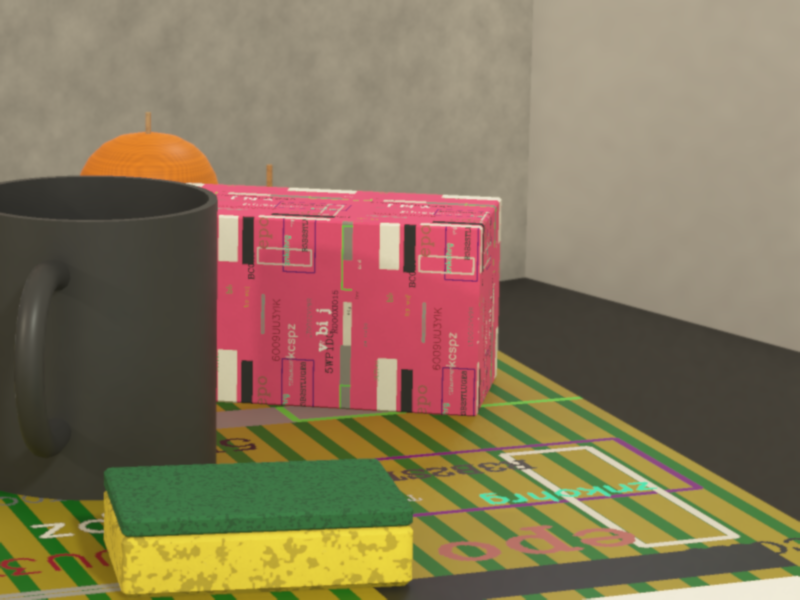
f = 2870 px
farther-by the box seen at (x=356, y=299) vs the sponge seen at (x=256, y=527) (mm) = 215
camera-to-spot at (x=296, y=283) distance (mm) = 1097
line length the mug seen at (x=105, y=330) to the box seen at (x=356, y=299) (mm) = 152
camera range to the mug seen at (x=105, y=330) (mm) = 968
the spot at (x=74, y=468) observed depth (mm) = 977
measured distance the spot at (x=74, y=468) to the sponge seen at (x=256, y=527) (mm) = 118
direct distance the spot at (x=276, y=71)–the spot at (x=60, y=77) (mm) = 423
